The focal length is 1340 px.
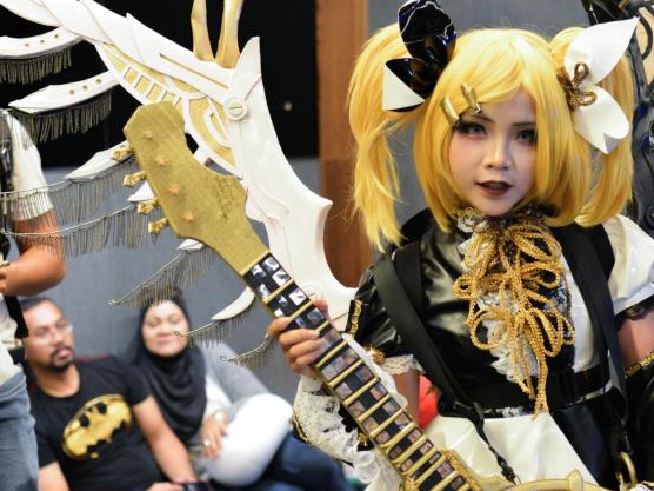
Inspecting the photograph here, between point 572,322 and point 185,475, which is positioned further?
point 185,475

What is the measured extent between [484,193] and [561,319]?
0.68 ft

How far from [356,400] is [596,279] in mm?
400

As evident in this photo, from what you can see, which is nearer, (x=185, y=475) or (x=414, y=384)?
(x=414, y=384)

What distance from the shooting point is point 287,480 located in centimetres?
432

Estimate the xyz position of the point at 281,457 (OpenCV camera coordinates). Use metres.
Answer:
(-0.15, 0.69, 4.34)

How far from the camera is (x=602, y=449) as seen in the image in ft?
6.09

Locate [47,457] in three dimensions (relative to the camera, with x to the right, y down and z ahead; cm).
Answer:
(-83, 63, 402)

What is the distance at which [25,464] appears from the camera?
2.49 meters

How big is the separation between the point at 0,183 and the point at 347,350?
1000mm

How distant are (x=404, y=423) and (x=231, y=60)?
0.56 meters

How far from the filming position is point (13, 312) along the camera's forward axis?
8.55 feet

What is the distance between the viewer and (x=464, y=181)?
184cm

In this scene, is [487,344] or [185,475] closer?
[487,344]

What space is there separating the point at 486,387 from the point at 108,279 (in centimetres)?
279

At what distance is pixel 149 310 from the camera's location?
4.47 meters

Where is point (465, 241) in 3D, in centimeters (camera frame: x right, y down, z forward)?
(20, -1, 191)

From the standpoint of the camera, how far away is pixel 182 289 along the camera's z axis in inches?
179

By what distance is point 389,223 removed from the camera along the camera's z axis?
1942 millimetres

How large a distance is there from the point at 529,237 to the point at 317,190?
3141 millimetres

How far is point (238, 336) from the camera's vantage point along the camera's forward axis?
4467 millimetres
